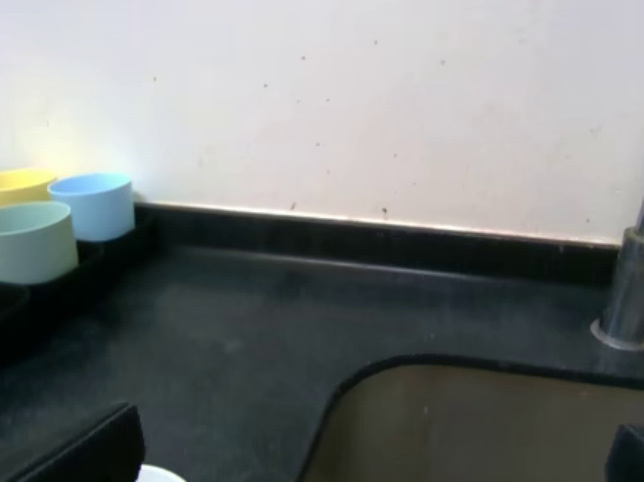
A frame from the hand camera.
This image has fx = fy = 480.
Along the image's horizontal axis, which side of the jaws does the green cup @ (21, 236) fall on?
Left.
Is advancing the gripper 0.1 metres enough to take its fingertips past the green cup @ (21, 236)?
No.
